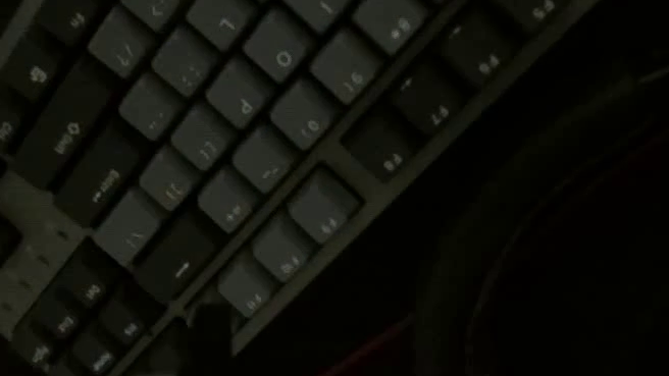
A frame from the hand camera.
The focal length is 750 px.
Prompt: Point [182, 231]: less than 10 centimeters from camera? True or false?
Response: false

Prompt: Estimate the camera's range to point [38, 199]. (in centimeters) No need to be exact. Tell me briefly.
Response: Looks like 26 centimeters.

Prompt: Please report the distance between the lens and point [238, 113]. (in centimeters) No need to be exact. Answer in a sentence.
Response: The camera is 23 centimeters from point [238, 113].

Prompt: Straight-line distance, point [182, 231] to point [105, 72]? (in centimeters) No need to be exact. Tell me briefly.
Response: Straight line: 6 centimeters.

Prompt: What distance separates point [238, 113] from point [38, 199]? (in centimeters) No need to be exact. Answer in a sentence.
Response: I get 9 centimeters.

Prompt: what is distance of point [246, 180] to the camera
(in centimeters) No need to be exact. Tell me briefly.
Response: Roughly 24 centimeters.

Prompt: How far is point [388, 79] from me, looking through this camera? (in centimeters) No need to be exact. Answer in a sentence.
Response: I'd estimate 22 centimeters.

Prompt: Give me the range from the camera to point [105, 72]. (in centimeters) No need to be exact. Tell me briefly.
Response: 24 centimeters, roughly.

